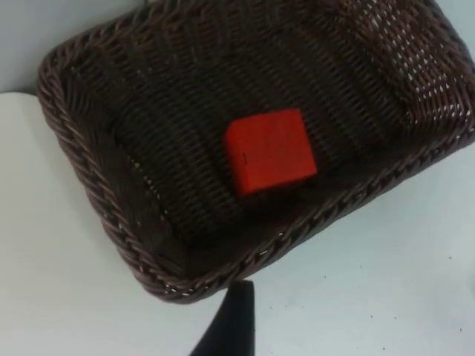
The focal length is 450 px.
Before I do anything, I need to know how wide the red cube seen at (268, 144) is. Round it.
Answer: Looks like 2 inches.
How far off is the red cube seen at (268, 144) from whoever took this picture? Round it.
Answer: Around 12 inches.
